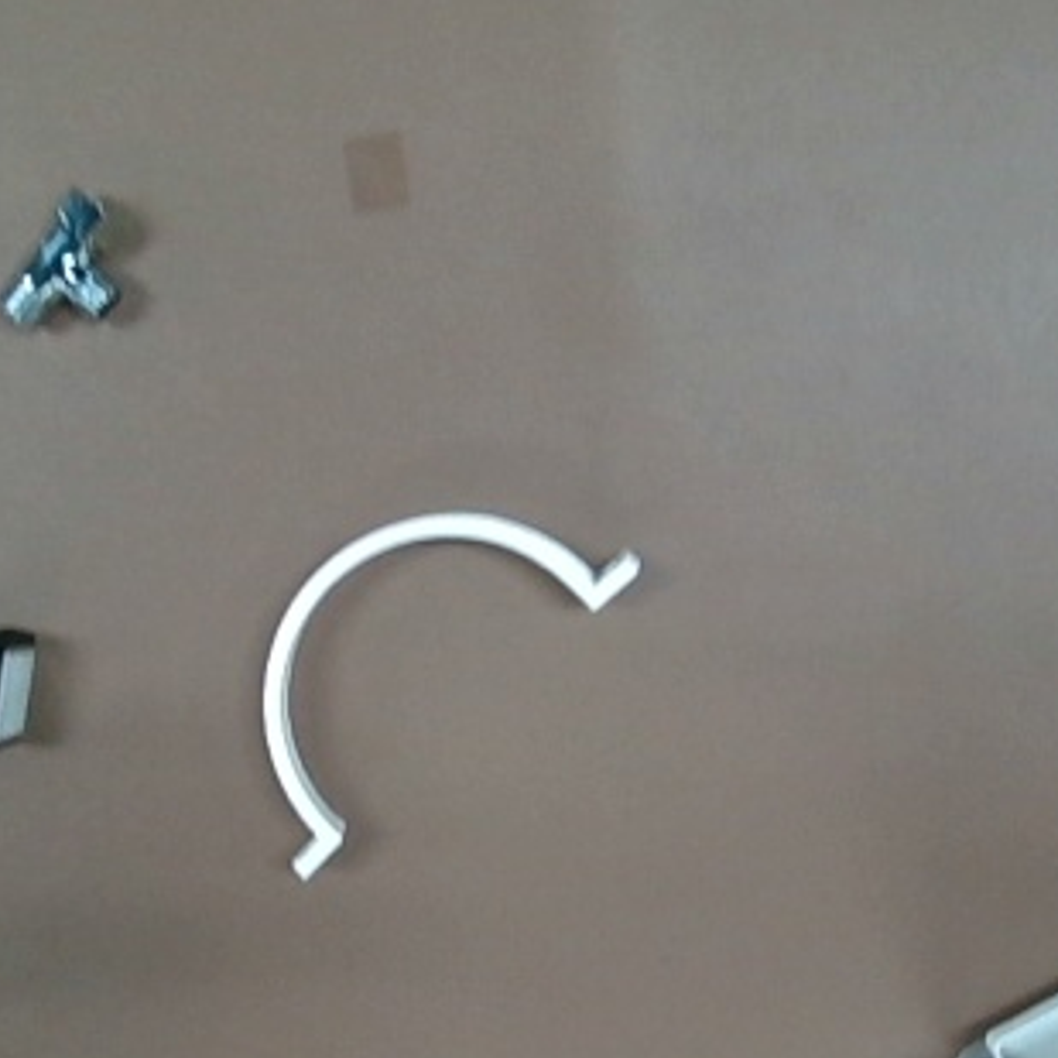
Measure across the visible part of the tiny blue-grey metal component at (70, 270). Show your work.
Actual size ≈ 3.6 cm
Edges: (39, 251), (118, 299)
Size in pixels = √((118 - 39)² + (299 - 251)²) = 92 px
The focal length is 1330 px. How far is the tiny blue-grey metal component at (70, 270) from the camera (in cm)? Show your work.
Distance = focal length · actual size / size in pixels = 1330 · 3.6 / 92 = 52.0 cm
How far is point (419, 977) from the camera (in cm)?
60.6
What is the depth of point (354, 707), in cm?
58.1
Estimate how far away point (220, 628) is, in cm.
57.3
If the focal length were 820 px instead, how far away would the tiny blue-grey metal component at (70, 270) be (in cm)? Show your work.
Distance = focal length · actual size / size in pixels = 820 · 3.6 / 92 = 32.1 cm
